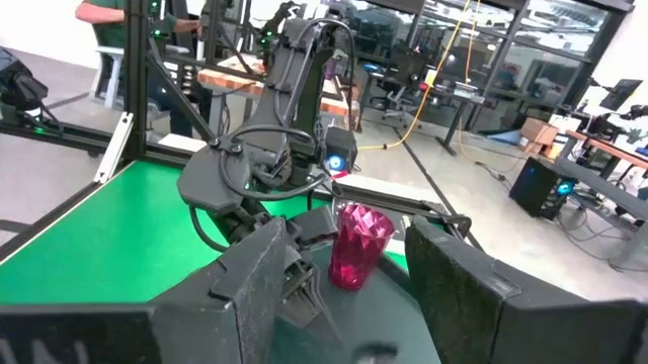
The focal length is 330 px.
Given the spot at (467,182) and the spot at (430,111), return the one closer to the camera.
The spot at (467,182).

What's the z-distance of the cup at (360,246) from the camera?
0.46 m.

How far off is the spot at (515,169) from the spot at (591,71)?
1.73 m.

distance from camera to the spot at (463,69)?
4.16 m.

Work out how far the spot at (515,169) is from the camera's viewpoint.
3.74 m.

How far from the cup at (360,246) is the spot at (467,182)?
2.93 m.

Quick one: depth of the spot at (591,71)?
4.09 m.

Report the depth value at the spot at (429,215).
0.75 m.

